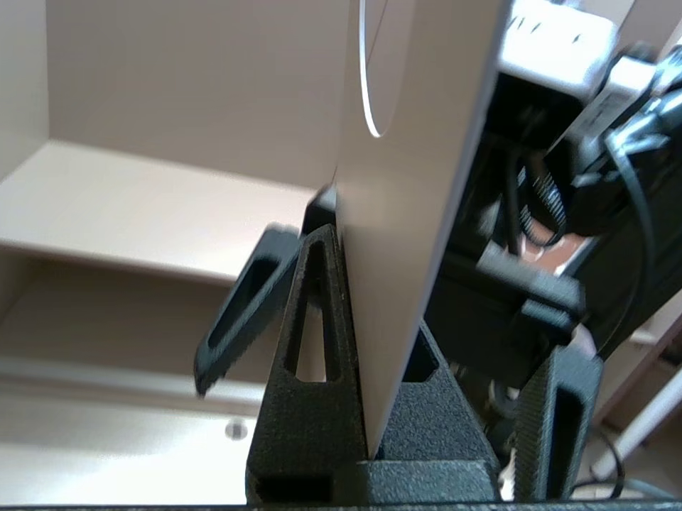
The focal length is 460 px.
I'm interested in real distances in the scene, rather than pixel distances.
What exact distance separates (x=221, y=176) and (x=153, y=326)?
416mm

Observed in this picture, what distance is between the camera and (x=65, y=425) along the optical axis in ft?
3.054

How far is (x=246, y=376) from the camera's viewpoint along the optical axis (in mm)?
1074

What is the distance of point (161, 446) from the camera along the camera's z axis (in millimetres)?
959

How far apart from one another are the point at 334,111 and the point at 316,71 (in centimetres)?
9.6

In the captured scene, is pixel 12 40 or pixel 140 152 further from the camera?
pixel 140 152

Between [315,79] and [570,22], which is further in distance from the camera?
[315,79]

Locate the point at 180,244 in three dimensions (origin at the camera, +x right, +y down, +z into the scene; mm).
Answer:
(-320, -21, 890)

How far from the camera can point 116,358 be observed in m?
1.037

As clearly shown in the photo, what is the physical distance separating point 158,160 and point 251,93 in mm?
284

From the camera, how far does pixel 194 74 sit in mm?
998

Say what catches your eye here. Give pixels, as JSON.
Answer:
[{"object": "sign", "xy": [405, 234]}]

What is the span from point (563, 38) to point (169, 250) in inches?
31.56

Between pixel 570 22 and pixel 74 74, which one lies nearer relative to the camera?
pixel 570 22

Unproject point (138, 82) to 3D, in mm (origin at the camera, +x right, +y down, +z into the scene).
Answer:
(-454, -387, 999)

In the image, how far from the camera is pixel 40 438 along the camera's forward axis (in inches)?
35.03

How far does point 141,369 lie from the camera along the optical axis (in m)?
1.037

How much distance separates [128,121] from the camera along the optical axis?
1041 mm
